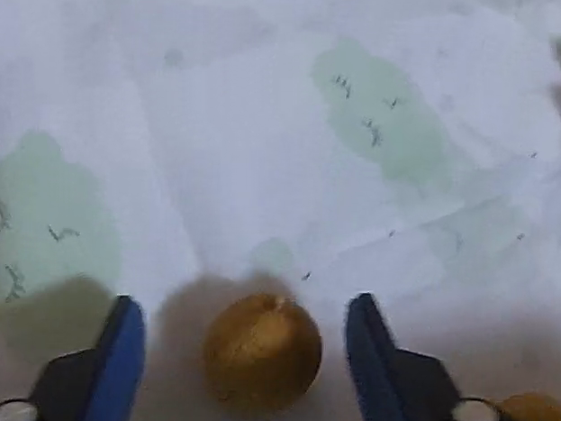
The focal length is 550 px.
Q: Before I do anything, I need to know how wide the small brownish-yellow fruit at (262, 352) is. (Unit: millimetres) Roughly is fine. Tell me briefly.
A: Close to 27 mm.
Q: How far is the tablecloth at (215, 41) to the small brownish-yellow fruit at (262, 352) in millimetres? Roughly is fine. Tell me briefly.
A: Around 124 mm, point to point.
Q: Of the small brownish-yellow fruit at (262, 352) and the tablecloth at (215, 41), which lies nearer to the camera? Tell me briefly.
A: That would be the small brownish-yellow fruit.
